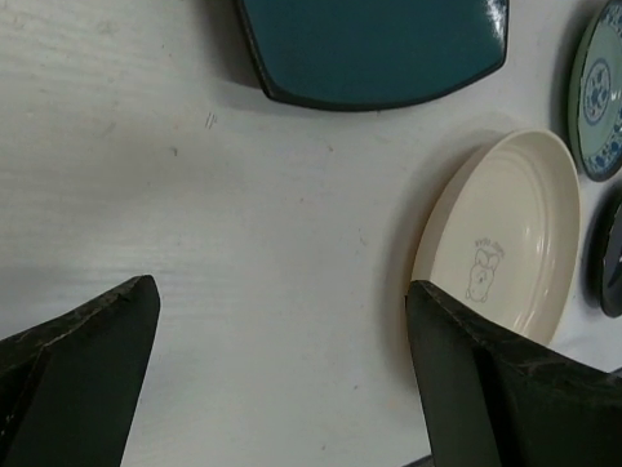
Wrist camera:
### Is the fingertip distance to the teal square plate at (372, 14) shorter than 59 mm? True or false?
false

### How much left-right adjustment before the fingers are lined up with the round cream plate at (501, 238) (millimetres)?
right by 152

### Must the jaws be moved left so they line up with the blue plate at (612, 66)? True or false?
false

